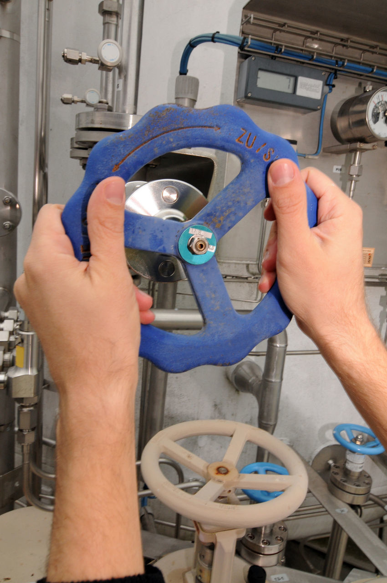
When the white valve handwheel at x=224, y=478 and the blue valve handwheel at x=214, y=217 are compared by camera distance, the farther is the white valve handwheel.
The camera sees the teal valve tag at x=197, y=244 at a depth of 16.4 inches.
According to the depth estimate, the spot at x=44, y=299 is 14.2 inches from the camera.
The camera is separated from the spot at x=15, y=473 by 30.2 inches.
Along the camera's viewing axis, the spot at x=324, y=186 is 17.6 inches out.
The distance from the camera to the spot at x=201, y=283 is 17.1 inches.
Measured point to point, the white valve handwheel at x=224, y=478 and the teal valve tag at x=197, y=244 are 11.8 inches apart.
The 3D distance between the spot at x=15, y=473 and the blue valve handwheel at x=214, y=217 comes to 22.1 inches.
